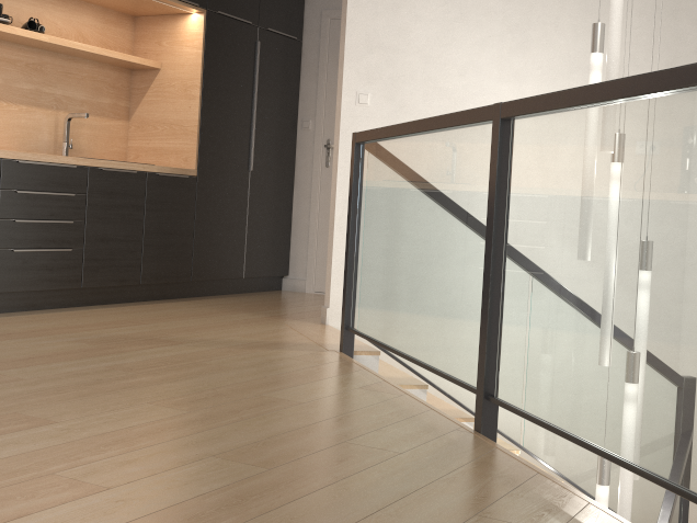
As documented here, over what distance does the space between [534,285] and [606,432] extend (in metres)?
0.52

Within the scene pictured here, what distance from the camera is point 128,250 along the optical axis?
582 cm

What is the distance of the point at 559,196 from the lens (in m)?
2.60

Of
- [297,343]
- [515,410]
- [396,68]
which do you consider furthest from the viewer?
[396,68]

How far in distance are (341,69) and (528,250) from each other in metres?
2.88

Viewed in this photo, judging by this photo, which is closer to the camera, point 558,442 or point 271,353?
point 271,353

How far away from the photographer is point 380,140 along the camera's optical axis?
4.10 meters

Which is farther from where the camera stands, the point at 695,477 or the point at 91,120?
the point at 91,120

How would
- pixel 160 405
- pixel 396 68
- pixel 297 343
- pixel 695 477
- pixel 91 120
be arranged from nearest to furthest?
pixel 695 477 < pixel 160 405 < pixel 297 343 < pixel 396 68 < pixel 91 120

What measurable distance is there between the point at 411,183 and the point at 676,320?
1.74 metres

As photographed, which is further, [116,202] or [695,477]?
[116,202]

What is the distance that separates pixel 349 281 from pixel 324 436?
1669 millimetres

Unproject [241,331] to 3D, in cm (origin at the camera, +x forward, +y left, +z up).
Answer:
(493, 54, -35)

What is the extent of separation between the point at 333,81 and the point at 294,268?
144 cm

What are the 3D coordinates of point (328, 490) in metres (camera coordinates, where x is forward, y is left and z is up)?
(2.28, 0.05, -0.53)

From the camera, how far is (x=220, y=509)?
6.88 feet

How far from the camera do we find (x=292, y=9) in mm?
7159

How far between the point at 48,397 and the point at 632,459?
71.4 inches

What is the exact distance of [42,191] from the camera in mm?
5204

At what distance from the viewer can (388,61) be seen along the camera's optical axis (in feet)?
17.8

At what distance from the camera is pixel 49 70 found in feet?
19.4

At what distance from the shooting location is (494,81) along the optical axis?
560 centimetres

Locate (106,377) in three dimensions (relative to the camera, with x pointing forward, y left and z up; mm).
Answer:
(3485, 865, -414)
